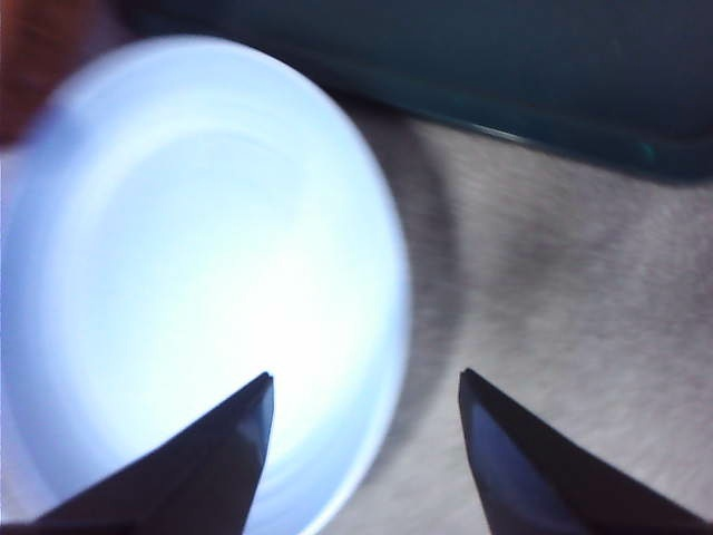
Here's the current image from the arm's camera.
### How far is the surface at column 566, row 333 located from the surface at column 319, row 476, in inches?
3.8 inches

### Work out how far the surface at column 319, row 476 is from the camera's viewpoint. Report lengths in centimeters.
17.5 centimeters

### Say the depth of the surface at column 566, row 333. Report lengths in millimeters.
162 millimeters

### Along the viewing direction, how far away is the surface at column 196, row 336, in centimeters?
21.2 centimeters

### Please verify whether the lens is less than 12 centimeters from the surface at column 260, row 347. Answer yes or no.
No

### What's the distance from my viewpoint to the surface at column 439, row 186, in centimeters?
18.0 centimeters

